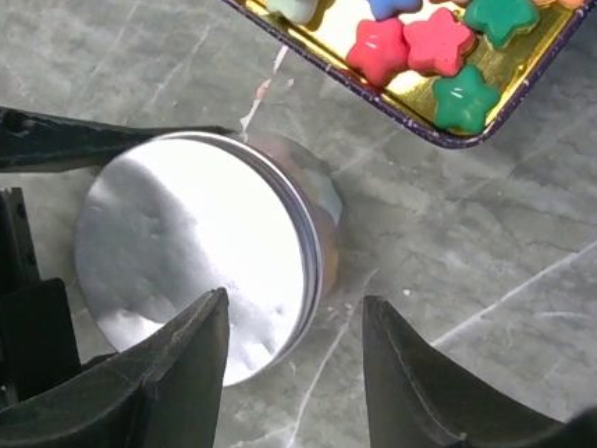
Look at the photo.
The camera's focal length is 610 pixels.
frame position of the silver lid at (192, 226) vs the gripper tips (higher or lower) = higher
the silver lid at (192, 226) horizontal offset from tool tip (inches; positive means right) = -1.3
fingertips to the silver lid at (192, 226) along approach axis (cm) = 3.9
